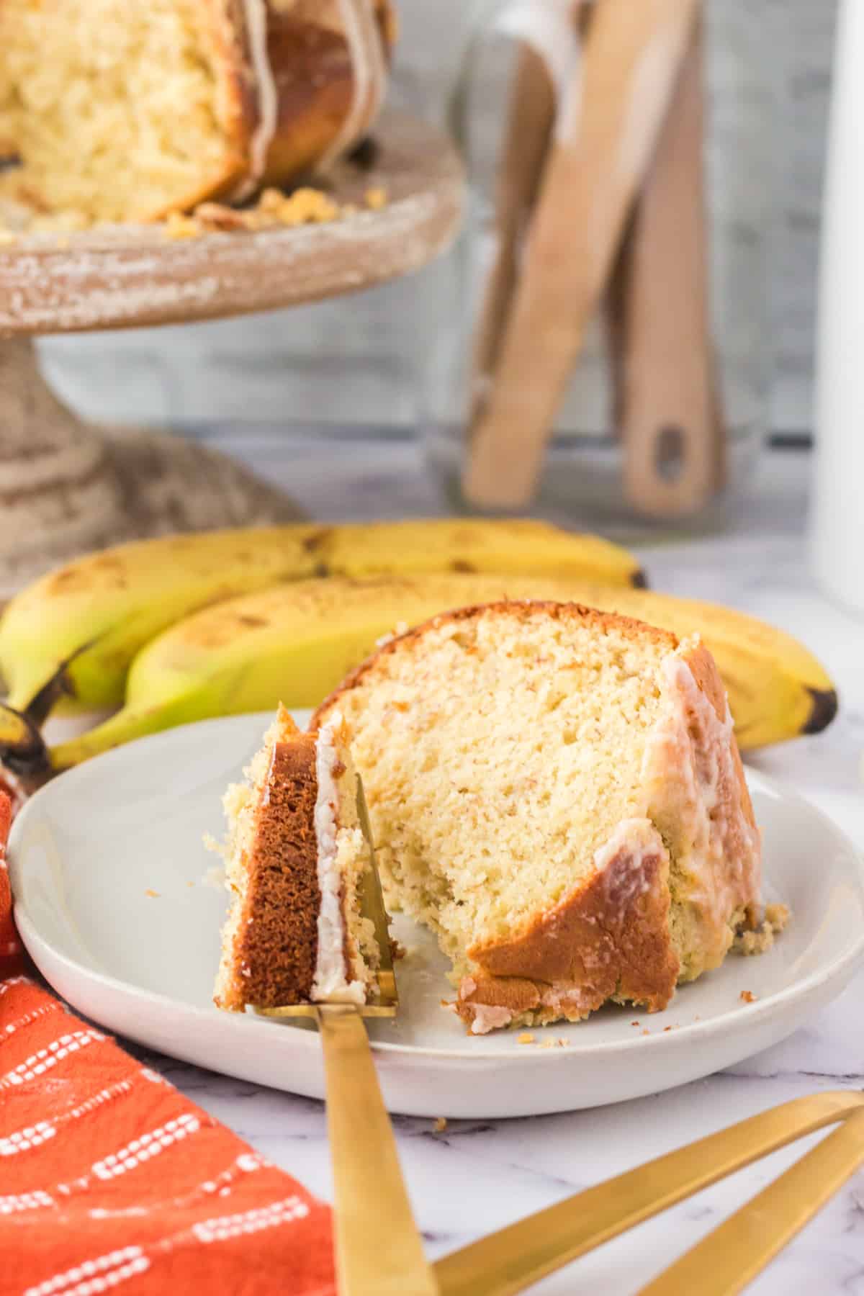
The yellow banana at (374,607) length? (in cm) Just the number.
18.2
Does the bundt cake at (556,803) measure less than 14 centimeters from side to side? Yes or no?
Yes.
Need depth of the bundt cake at (556,803) from the camera. (in cm) Just the number.
47.4
